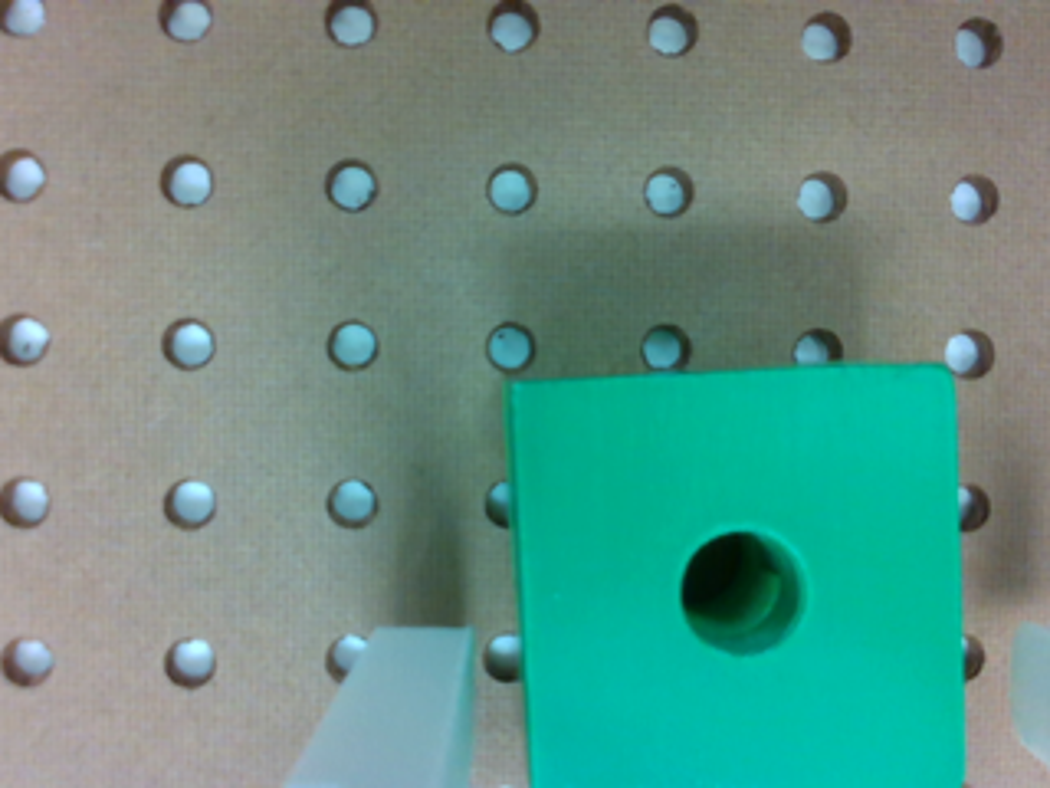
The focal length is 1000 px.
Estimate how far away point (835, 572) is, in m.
0.136
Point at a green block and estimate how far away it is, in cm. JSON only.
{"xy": [739, 556], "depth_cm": 15.7}
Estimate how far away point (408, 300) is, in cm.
16.1
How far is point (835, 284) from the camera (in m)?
0.165
